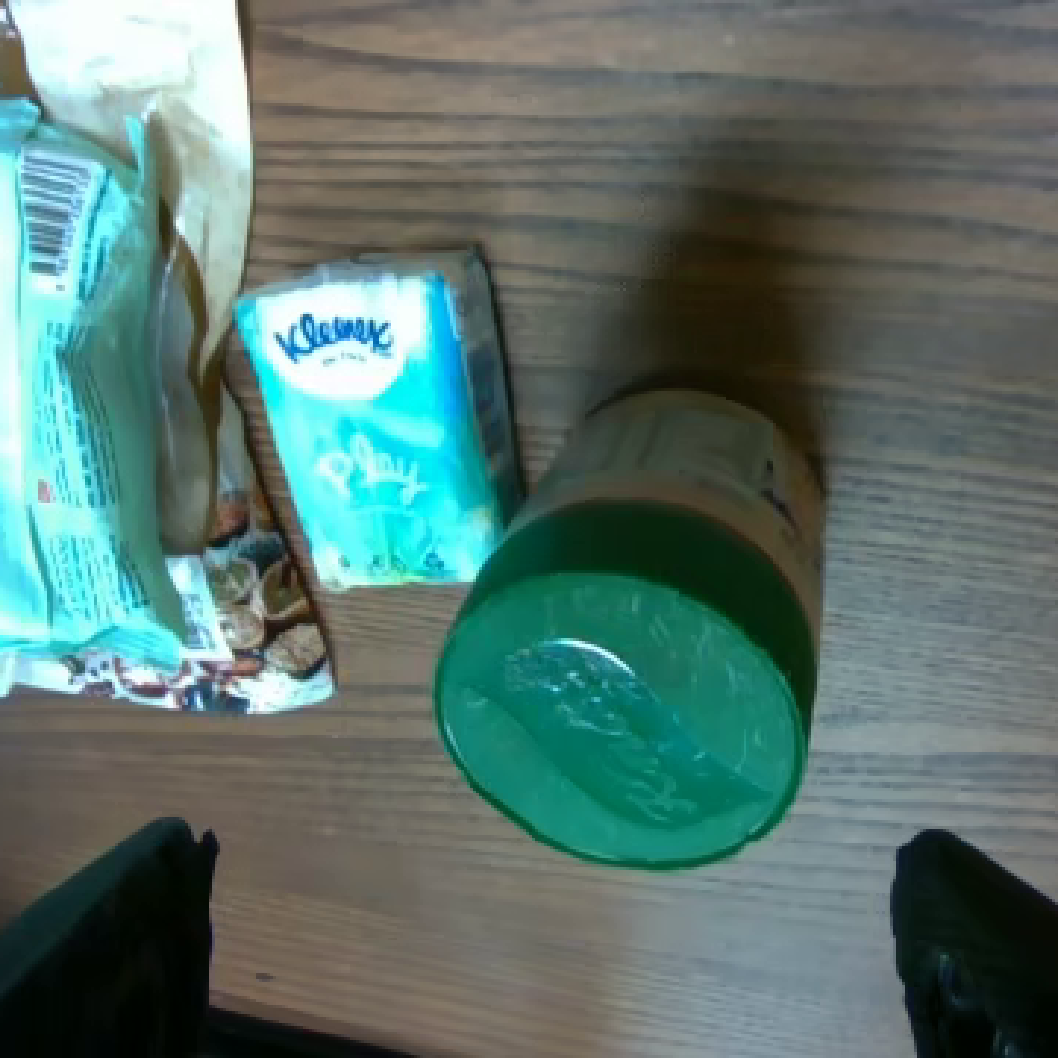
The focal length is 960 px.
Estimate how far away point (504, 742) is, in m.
0.170
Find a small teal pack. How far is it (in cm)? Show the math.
Pixel: (371, 336)
Edges: (356, 261), (410, 579)
Span in pixels = √((410 − 356)² + (579 − 261)²) = 323 px
Actual span ≈ 7.4 cm
Distance from the camera = focal length × actual span ÷ span in pixels = 960 × 7.4 ÷ 323 = 22.0 cm
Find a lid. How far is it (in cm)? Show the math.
Pixel: (627, 659)
Edges: (441, 660), (808, 705)
Span in pixels = √((808 − 441)² + (705 − 660)²) = 370 px
Actual span ≈ 6.2 cm
Distance from the camera = focal length × actual span ÷ span in pixels = 960 × 6.2 ÷ 370 = 16.1 cm
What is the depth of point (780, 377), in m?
0.212
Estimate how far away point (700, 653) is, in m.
0.151
